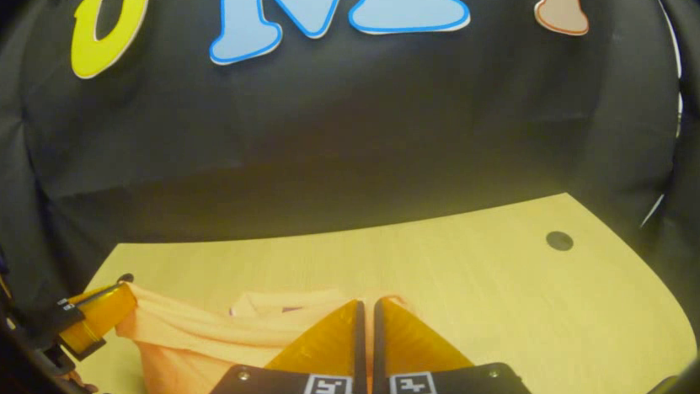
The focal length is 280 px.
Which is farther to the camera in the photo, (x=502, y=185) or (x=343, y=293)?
(x=502, y=185)

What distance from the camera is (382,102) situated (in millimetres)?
336

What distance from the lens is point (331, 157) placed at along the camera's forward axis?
1.258ft

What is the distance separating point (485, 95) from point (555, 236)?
30.3 cm

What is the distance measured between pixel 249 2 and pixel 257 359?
479 millimetres

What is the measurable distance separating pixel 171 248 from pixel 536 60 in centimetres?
77.7

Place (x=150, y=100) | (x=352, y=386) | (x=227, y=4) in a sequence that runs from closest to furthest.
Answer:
(x=352, y=386), (x=227, y=4), (x=150, y=100)

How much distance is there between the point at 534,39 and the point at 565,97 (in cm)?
13.8

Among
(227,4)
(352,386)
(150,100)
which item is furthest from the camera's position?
(150,100)

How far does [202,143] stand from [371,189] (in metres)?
0.278

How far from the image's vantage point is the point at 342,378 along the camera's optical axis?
0.068 meters

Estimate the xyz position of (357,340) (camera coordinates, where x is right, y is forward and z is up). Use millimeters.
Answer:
(2, 100, -70)

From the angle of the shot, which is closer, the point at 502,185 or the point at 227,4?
the point at 227,4

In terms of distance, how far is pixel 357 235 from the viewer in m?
0.464

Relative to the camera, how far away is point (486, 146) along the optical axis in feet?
1.264

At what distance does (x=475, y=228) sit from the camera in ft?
1.426

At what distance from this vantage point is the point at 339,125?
1.161ft

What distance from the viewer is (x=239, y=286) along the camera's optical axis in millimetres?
378

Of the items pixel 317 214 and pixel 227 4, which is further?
pixel 317 214

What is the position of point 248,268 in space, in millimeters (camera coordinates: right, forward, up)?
(-169, 413, -136)

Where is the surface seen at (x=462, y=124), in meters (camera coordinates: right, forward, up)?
(0.166, 0.360, 0.122)

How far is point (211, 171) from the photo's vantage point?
0.385 metres

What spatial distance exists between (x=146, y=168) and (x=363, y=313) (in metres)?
0.458
